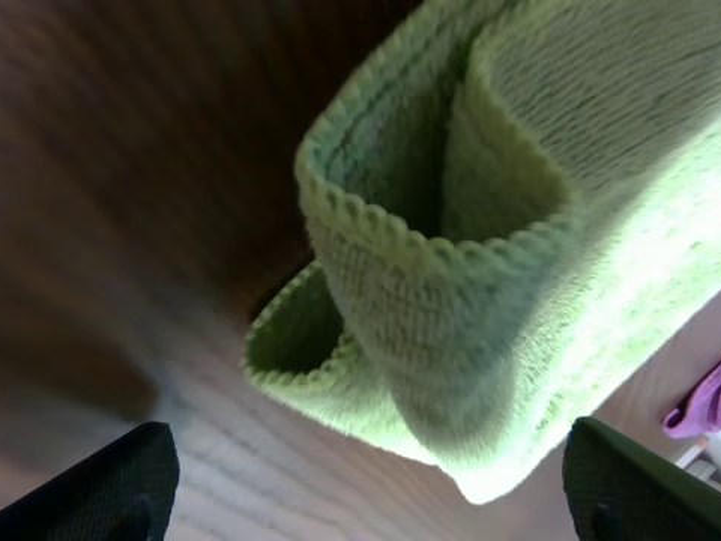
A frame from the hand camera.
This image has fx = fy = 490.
I'm trying to figure out how much farther back the point at [365, 386] is than the point at [543, 190]. Any idea in centimeters? -> 3.3
I'm trying to figure out how much farther back the point at [343, 472] is than the point at [171, 132]. Any idea in centimeters? -> 9.4
I'm trying to figure out how much farther back the point at [299, 295] is than the point at [503, 197]. Any idea in centimeters? -> 2.8
The point at [406, 194] — depth in centimeters? -> 7.4
I want to know how far the point at [503, 197] is from the point at [343, 472]. [centimeters] -> 12.4
